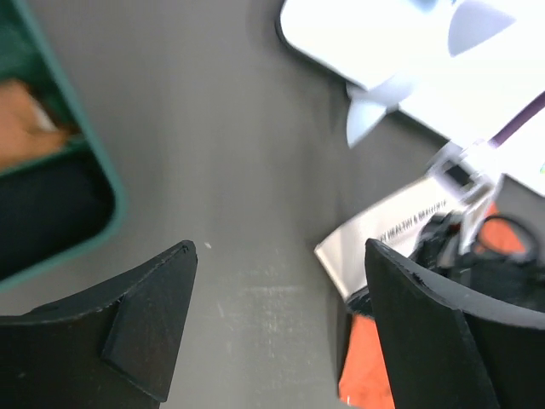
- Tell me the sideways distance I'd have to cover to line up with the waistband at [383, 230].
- Right 121 mm
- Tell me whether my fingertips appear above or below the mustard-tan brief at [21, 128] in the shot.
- Below
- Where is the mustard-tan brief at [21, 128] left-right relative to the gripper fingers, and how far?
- Left 156 mm
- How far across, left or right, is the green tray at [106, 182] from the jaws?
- Left 112 mm
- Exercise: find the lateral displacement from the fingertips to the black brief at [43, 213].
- Left 146 mm
